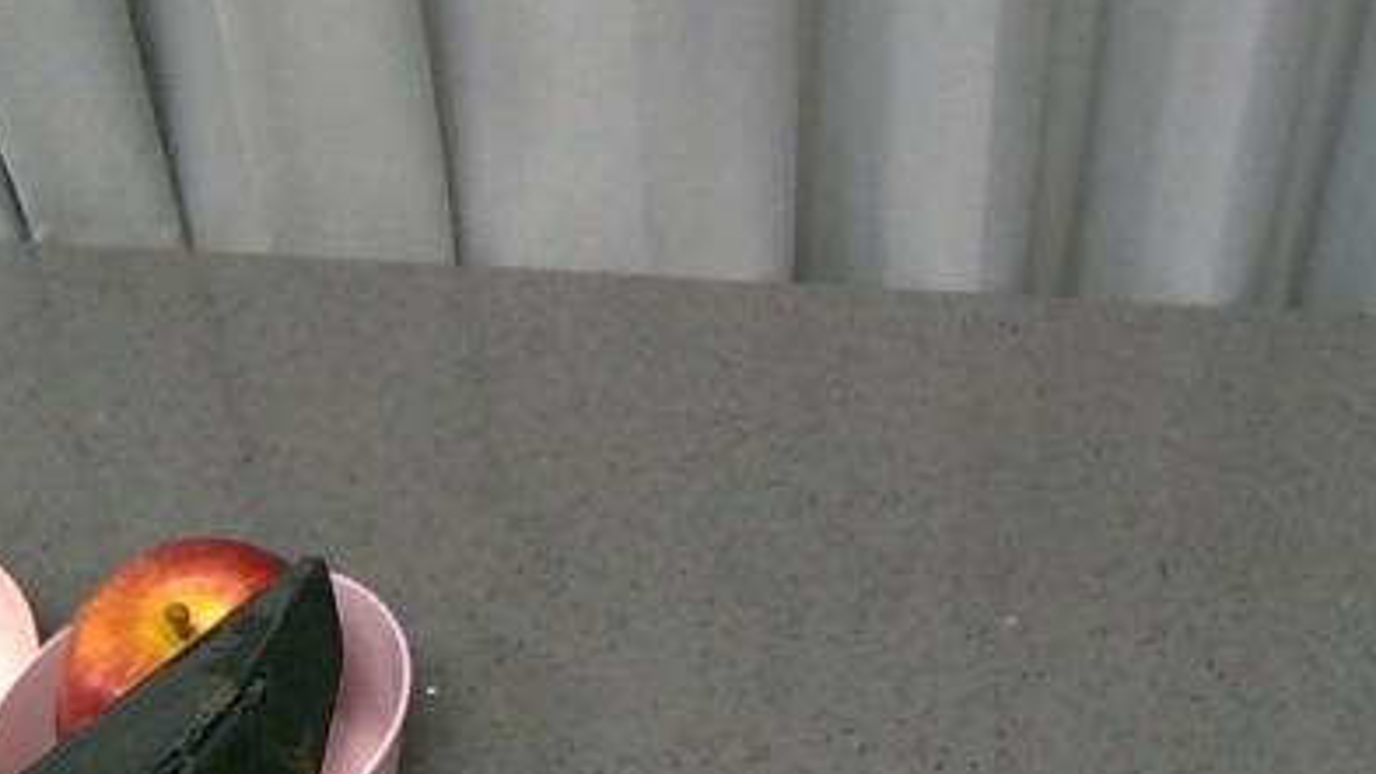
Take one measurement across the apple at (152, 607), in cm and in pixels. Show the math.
Physical size ≈ 6.0 cm
Opposite edges: (60, 680), (240, 540)
Apparent size = √((240 - 60)² + (680 - 540)²) = 228 px
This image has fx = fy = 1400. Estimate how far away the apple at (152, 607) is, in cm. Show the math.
Distance = focal length × physical size / apparent size = 1400 × 6.0 / 228 = 36.8 cm
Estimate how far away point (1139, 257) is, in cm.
72.8
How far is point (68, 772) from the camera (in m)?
0.075
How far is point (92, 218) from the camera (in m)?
0.723
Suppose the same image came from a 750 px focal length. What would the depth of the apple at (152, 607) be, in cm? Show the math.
Distance = focal length × physical size / apparent size = 750 × 6.0 / 228 = 19.7 cm
